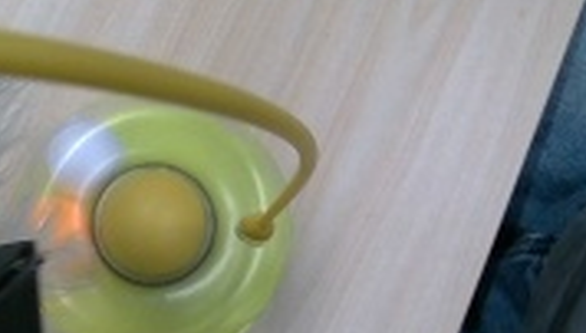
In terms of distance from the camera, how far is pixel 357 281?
0.279m

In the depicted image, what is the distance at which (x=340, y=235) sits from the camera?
282 mm

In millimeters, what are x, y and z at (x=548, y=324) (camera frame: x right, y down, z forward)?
(109, 68, 304)

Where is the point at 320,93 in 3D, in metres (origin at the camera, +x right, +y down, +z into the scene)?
(0.011, -0.028, 0.294)

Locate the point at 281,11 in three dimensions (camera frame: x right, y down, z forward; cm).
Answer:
(-0.5, -6.2, 29.9)

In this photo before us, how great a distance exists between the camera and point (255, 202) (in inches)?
8.65

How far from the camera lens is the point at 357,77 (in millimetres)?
299

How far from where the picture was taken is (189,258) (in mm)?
209

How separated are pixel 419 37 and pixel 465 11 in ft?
0.081

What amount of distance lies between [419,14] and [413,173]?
0.224 ft

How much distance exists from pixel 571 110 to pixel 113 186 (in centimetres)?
25.2

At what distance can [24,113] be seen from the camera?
0.886ft

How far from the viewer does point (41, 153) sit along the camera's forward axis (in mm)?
267

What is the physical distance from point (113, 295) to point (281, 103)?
0.113 metres

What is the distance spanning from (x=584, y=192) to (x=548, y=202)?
2.1 centimetres

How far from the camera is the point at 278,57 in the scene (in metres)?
0.294

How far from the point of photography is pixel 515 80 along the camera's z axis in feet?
1.024

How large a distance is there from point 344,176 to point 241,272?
0.277 feet
